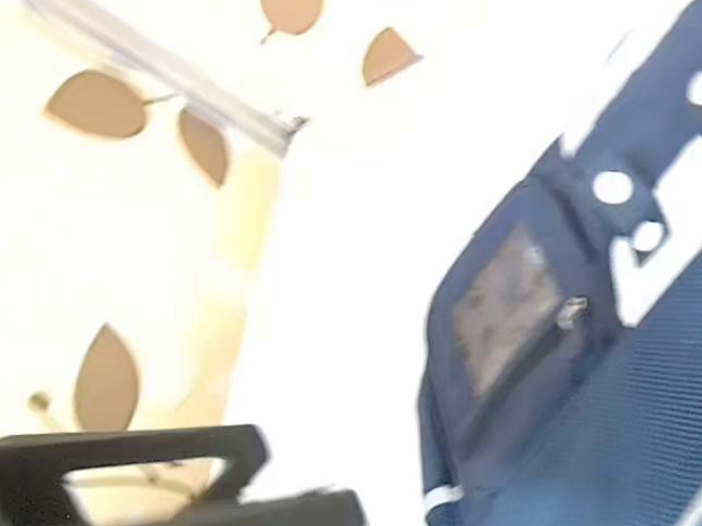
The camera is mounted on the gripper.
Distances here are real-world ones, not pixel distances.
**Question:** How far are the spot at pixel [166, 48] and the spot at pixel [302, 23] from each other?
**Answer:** About 16.5 cm

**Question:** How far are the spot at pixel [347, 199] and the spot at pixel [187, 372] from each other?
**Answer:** About 25.9 cm

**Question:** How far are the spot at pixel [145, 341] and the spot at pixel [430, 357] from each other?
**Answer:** About 46.4 cm

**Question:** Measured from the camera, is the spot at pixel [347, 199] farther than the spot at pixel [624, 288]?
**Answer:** Yes

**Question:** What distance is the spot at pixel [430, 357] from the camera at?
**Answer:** About 47.5 cm

